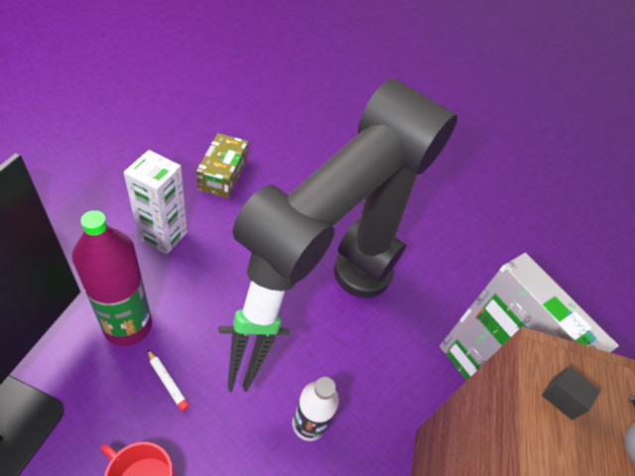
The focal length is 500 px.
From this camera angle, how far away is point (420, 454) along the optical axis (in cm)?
82.1

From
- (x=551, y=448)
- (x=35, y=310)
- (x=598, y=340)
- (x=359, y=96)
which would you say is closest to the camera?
(x=551, y=448)

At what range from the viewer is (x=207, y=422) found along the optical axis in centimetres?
84.3

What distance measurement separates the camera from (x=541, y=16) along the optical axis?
1.945 m

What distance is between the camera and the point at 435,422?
791 mm

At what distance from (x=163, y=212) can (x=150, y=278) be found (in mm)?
148

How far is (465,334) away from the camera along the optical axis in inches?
35.86

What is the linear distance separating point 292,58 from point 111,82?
1.738 feet

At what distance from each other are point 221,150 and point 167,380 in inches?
21.11

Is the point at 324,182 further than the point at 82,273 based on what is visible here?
No

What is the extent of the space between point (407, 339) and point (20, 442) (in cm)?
68.9

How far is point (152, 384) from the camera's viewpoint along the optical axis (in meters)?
0.869

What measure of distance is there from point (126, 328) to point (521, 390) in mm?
634

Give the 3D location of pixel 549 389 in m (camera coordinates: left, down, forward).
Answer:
(-0.243, 0.159, 0.522)

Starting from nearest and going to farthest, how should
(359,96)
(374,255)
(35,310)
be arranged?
(35,310) → (374,255) → (359,96)

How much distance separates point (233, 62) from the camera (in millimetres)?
1466

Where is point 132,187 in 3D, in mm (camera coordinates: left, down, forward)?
(338, -92, 909)

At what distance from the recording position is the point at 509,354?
58.4 cm

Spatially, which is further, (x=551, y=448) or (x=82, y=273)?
(x=82, y=273)

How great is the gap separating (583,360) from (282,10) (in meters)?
1.503

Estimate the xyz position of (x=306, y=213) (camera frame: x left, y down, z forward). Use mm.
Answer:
(15, -31, 644)

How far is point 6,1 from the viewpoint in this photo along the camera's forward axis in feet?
4.867

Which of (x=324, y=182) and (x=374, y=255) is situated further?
(x=374, y=255)
